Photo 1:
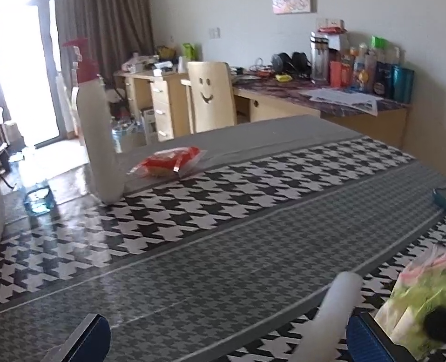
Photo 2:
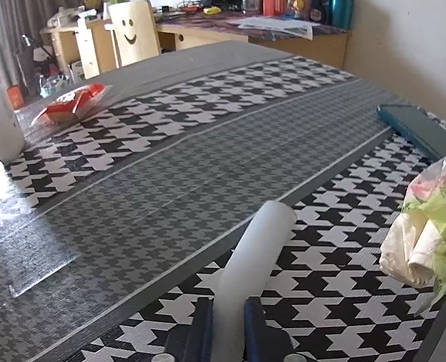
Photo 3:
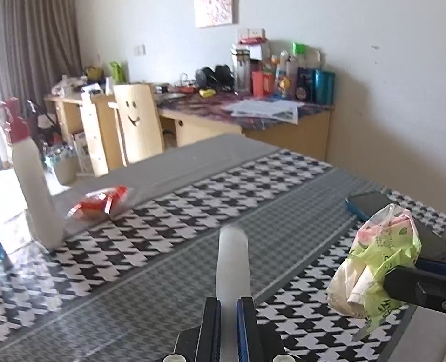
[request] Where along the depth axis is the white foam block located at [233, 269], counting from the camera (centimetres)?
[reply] 14.9
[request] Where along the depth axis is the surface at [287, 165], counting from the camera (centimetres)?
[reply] 52.1
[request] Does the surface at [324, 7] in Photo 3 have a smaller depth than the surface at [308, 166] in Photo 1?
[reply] no
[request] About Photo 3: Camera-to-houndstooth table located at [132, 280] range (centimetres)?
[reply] 27.0
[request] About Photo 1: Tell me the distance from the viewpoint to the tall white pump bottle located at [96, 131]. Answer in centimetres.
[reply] 28.7
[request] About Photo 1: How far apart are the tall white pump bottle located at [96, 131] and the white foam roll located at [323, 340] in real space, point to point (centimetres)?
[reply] 28.5
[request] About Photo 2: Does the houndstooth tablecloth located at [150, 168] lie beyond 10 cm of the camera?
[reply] yes
